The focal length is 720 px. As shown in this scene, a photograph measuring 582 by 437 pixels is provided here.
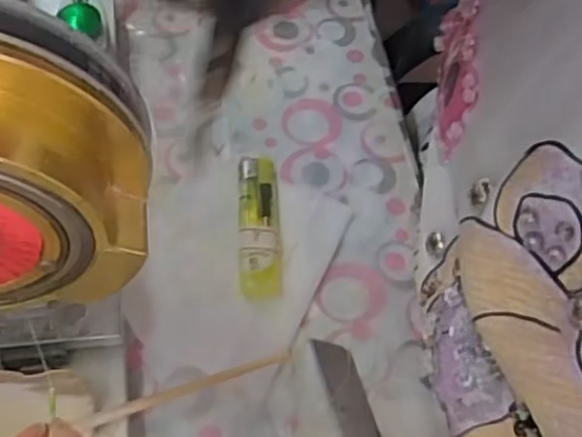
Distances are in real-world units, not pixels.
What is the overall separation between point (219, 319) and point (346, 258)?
74mm

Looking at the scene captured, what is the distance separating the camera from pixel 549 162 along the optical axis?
23.6cm

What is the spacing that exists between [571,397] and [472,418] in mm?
65

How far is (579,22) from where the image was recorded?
228 mm

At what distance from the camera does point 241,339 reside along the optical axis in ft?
1.11

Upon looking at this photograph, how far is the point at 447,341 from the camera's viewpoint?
12.51 inches

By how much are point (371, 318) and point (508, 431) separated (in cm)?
9.4

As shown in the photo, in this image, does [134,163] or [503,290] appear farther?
[503,290]

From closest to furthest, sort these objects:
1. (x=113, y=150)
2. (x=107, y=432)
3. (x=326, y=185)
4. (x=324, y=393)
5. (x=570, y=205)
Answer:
1. (x=113, y=150)
2. (x=570, y=205)
3. (x=107, y=432)
4. (x=324, y=393)
5. (x=326, y=185)

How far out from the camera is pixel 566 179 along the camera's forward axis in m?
0.23

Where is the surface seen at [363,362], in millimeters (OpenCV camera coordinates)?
(34, 68, 343)

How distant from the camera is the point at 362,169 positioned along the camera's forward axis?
40.1 cm

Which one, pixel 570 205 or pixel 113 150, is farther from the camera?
pixel 570 205

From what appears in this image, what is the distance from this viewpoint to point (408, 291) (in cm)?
36.4

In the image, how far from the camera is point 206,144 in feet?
1.31

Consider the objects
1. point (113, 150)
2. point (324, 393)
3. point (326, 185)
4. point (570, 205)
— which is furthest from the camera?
point (326, 185)

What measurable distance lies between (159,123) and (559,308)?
0.789 feet

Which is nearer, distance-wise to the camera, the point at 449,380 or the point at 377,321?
the point at 449,380

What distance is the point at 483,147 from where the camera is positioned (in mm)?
267

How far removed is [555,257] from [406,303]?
0.12 metres

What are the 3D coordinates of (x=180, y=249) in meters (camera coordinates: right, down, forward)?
(-0.057, 0.016, 0.368)

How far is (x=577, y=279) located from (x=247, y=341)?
15.2cm

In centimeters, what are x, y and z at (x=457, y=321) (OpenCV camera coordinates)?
(7.2, 4.5, 31.8)
